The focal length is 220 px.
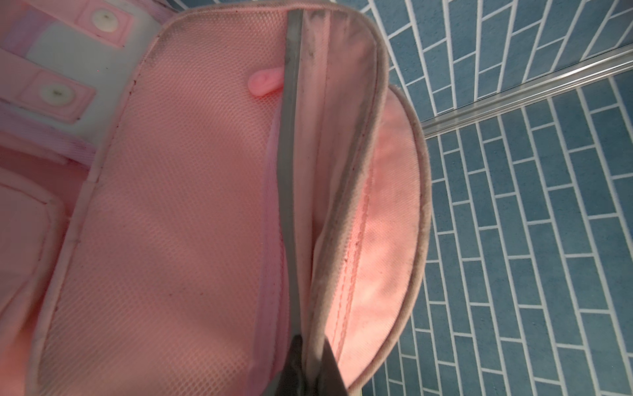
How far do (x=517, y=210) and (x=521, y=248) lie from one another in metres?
0.075

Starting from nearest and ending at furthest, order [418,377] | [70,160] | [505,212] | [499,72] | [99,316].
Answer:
[99,316], [70,160], [499,72], [505,212], [418,377]

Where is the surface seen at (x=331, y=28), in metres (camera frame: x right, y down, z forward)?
(0.015, -0.111, 0.140)

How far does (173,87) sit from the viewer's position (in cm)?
15.1

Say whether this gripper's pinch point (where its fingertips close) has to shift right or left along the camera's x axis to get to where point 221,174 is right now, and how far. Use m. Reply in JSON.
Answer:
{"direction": "left", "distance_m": 0.053}

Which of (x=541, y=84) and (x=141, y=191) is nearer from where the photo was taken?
(x=141, y=191)

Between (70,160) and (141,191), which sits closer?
(141,191)

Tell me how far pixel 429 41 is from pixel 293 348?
475 millimetres

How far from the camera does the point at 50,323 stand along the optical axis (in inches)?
4.50

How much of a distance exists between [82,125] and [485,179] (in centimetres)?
68.5

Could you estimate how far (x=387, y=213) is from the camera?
12.1 cm

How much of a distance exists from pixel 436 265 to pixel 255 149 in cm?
56.9

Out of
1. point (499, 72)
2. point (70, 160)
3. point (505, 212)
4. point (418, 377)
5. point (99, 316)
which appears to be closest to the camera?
point (99, 316)

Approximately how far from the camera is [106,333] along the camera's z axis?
11.5 cm

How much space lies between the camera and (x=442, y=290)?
0.543m

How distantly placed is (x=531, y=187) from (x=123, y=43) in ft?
2.284

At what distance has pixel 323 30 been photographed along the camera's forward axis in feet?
0.463

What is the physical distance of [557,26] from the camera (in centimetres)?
35.6

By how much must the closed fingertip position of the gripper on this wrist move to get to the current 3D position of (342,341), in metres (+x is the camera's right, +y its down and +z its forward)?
(0.018, 0.006, 0.014)

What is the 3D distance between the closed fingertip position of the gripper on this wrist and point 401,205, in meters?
0.081

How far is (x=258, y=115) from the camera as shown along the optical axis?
146 millimetres

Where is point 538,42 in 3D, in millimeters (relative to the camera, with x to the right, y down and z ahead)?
(394, -278, 381)

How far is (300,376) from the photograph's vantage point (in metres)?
0.071

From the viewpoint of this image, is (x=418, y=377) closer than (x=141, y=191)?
No

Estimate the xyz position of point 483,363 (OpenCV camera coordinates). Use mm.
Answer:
(383, 298, 481)

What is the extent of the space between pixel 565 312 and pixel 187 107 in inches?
26.57

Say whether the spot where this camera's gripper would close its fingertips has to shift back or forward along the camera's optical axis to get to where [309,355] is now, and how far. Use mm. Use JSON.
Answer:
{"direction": "back", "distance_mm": 21}
